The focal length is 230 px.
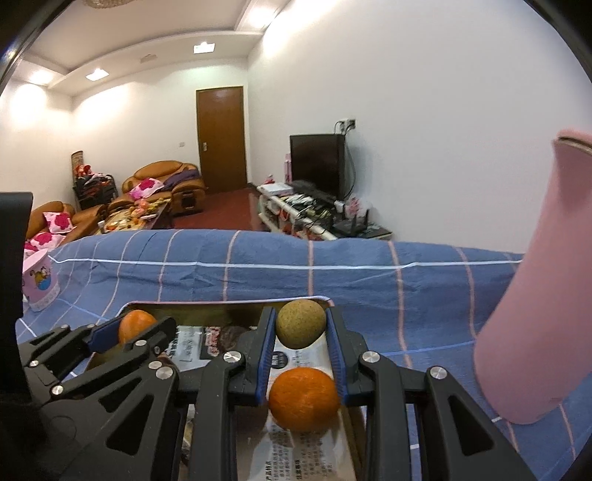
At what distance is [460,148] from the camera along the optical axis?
0.71 metres

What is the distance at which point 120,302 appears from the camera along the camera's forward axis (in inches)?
8.94

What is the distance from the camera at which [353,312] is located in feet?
0.68

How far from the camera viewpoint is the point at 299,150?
1758mm

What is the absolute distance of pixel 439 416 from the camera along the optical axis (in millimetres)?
43

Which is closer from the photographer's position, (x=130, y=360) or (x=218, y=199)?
(x=130, y=360)

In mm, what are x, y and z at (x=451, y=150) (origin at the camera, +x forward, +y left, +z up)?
(764, -680, 462)

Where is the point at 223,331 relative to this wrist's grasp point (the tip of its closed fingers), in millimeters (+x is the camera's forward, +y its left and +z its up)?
(47, 64, -28)

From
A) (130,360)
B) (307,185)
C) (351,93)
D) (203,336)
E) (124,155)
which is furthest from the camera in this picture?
(124,155)

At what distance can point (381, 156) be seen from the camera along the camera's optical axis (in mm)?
1178

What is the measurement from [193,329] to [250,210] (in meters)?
3.02

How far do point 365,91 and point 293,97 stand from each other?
113.9cm

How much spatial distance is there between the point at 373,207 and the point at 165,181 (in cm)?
306.7

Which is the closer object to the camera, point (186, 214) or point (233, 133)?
point (186, 214)

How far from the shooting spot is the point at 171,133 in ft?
10.34

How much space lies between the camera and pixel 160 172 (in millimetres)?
3038

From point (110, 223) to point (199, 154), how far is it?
8.445 feet

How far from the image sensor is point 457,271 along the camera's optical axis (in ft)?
0.66

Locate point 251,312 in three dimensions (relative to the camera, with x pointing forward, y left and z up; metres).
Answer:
(0.193, 0.041, -0.050)

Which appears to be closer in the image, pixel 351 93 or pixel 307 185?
pixel 351 93

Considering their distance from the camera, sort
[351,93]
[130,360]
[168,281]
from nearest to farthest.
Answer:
[130,360]
[168,281]
[351,93]

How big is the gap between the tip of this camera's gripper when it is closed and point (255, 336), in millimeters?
44

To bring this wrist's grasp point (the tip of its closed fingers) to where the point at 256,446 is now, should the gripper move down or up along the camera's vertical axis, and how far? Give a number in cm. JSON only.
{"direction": "down", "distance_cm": 9.2}

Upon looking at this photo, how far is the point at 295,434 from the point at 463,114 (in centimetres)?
112.8

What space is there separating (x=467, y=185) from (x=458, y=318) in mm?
858

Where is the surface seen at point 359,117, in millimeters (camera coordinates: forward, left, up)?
(1240, -398, 887)

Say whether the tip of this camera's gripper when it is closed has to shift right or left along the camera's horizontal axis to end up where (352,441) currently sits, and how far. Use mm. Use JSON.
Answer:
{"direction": "right", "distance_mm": 34}
